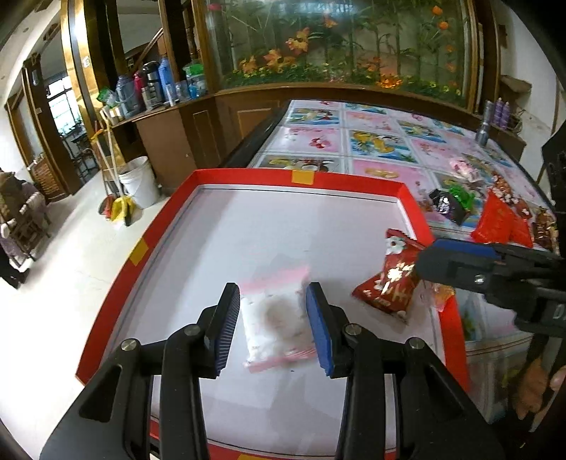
Q: Given the red-rimmed tray at pixel (x=407, y=193) and the spot at (x=444, y=255), return the one closer to the camera.
A: spot at (x=444, y=255)
Q: In this picture, how far from the camera is the red snack packet at pixel (x=393, y=280), in cm? Digits only.
A: 13.3
Q: How far does the camera sit from the spot at (x=295, y=47), in cm? Digits only.
A: 93.3
Q: The table at pixel (x=375, y=142) — depth, in cm? Digits only.
A: 36.7
Q: How distant is the red snack packet at pixel (x=393, y=280) from the spot at (x=143, y=286), in cm? Digits only.
A: 20.1
Q: How do the spot at (x=143, y=167) and the spot at (x=176, y=193) compare, which is closer to the camera?
A: spot at (x=176, y=193)
Q: how far the red-rimmed tray at pixel (x=407, y=193) from the spot at (x=327, y=314)
I need it in cm. Digits only.
A: 19.3
